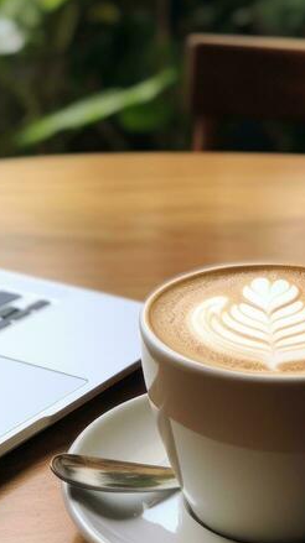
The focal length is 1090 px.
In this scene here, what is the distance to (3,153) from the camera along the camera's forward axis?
2187mm

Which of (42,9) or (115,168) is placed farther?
(42,9)

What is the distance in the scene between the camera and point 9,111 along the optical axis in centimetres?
221

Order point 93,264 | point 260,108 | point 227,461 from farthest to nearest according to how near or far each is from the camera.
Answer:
point 260,108 → point 93,264 → point 227,461

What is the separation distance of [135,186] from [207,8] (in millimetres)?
1387

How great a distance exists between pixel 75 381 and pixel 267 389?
0.18 meters

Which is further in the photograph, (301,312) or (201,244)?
(201,244)

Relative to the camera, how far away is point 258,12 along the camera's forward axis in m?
2.13

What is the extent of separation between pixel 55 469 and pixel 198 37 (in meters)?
0.83

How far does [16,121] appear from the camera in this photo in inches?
87.3

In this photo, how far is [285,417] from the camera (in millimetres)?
405

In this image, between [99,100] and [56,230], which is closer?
[56,230]

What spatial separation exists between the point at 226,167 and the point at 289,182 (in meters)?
0.07

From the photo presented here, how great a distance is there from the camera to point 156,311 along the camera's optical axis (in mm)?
472

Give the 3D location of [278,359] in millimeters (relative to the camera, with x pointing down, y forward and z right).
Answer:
(34, 428, 49)

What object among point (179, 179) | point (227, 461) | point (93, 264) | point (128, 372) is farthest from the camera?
point (179, 179)

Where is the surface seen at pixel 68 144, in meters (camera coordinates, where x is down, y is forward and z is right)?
(-0.26, 2.22, -0.17)

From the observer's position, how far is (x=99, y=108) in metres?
1.96

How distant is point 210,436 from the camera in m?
0.42

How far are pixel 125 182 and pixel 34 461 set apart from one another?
494 millimetres

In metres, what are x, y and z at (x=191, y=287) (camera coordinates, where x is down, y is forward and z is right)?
(0.01, 0.50, 0.02)

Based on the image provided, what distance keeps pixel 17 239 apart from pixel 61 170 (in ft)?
0.67

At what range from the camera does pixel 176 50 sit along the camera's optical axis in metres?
2.21
